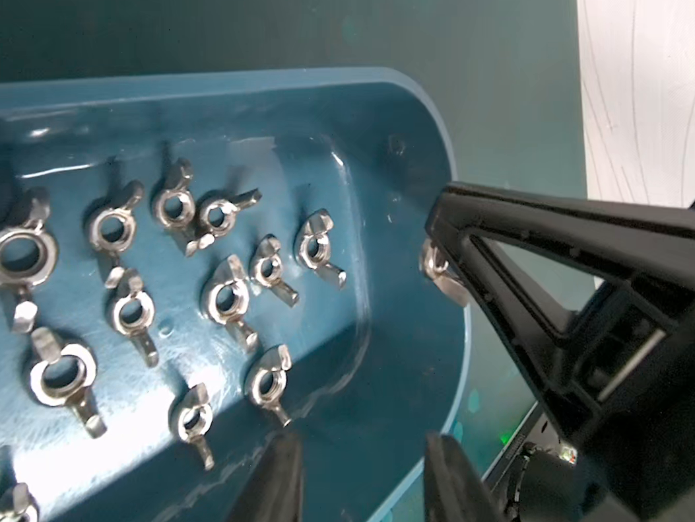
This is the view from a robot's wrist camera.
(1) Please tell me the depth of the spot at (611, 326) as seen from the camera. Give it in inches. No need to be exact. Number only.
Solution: 5
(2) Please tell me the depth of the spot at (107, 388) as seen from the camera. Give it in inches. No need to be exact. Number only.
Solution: 7
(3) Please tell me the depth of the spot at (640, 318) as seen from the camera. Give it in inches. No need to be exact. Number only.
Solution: 5
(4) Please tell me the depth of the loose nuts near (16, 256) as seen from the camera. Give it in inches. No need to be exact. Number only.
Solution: 6
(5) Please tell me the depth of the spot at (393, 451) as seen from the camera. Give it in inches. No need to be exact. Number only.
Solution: 8
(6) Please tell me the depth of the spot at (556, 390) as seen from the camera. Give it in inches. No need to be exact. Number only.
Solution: 5
